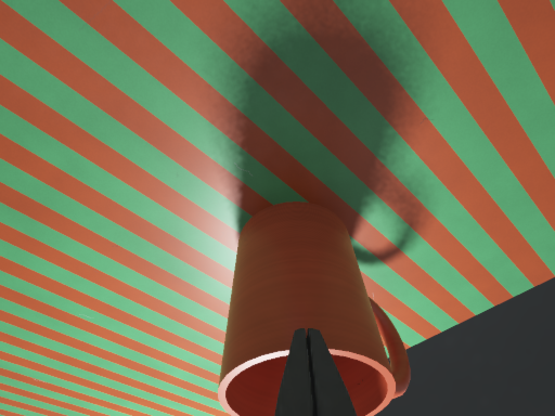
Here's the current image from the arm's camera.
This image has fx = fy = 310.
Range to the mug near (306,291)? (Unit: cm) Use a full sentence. The camera depth at the mug near (306,291) is 12.2 centimeters.
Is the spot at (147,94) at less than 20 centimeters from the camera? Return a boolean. True
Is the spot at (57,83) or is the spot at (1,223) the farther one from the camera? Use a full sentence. Checking the spot at (57,83) against the spot at (1,223), the farther from the camera turns out to be the spot at (1,223).
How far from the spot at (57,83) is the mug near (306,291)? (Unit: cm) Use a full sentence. The mug near (306,291) and the spot at (57,83) sit about 14.1 centimeters from each other.
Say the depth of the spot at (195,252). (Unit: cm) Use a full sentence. In camera coordinates, the spot at (195,252) has a depth of 19.7 centimeters.
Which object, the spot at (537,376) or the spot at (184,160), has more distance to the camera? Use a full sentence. Of the spot at (537,376) and the spot at (184,160), the one farther from the camera is the spot at (537,376).
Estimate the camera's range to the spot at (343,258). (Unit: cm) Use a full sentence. From where the picture was taken, the spot at (343,258) is about 14.7 centimeters away.
